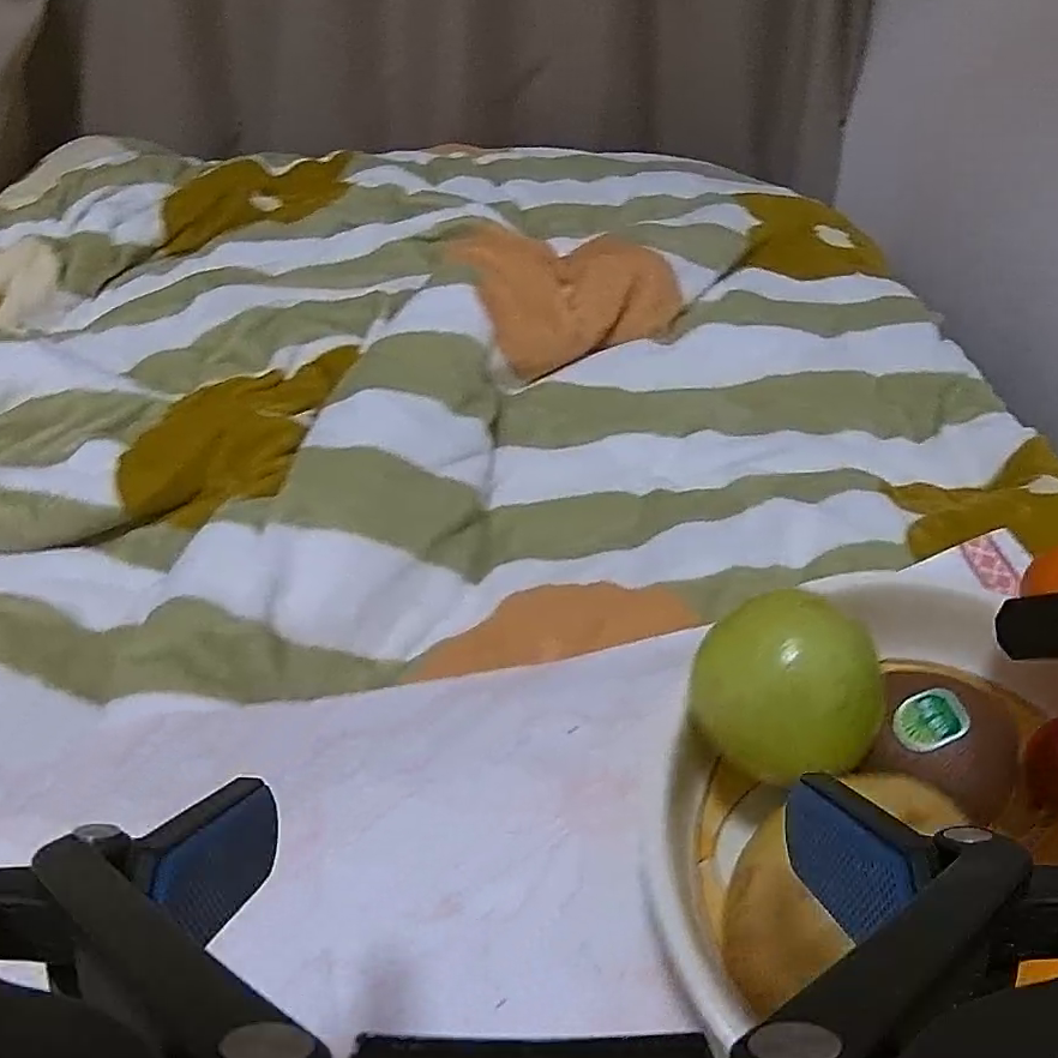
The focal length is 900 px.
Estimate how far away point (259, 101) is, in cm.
110.3
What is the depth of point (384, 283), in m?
0.798
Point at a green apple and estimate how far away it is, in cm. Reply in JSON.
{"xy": [787, 689], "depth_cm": 22.4}
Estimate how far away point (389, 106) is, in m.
1.139
